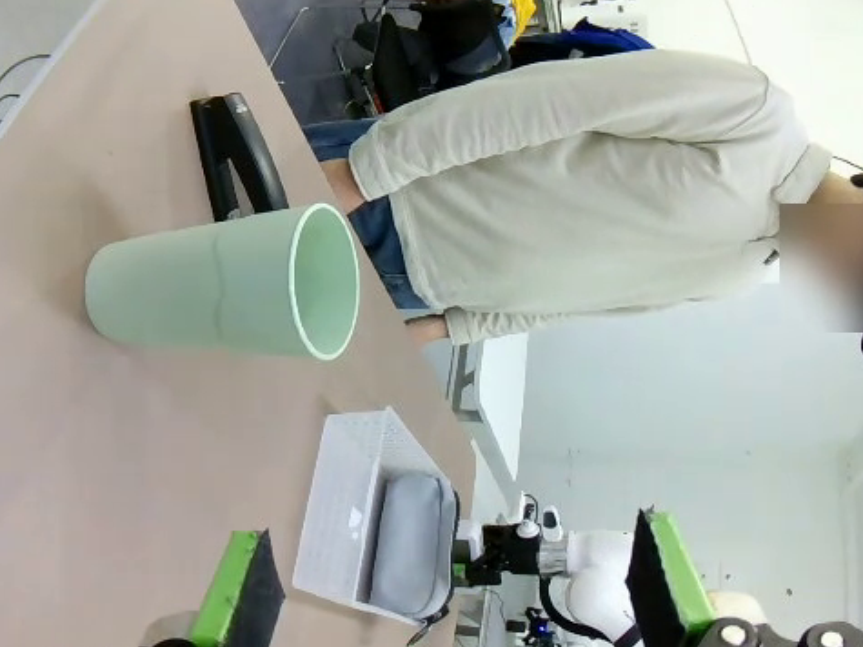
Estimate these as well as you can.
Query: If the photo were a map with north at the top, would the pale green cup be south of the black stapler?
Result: Yes.
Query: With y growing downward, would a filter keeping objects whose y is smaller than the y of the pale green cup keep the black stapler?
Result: Yes.
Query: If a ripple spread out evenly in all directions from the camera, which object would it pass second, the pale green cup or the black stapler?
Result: The black stapler.
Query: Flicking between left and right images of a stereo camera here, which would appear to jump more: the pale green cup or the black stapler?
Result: The pale green cup.
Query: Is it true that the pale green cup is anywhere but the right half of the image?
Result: Yes.
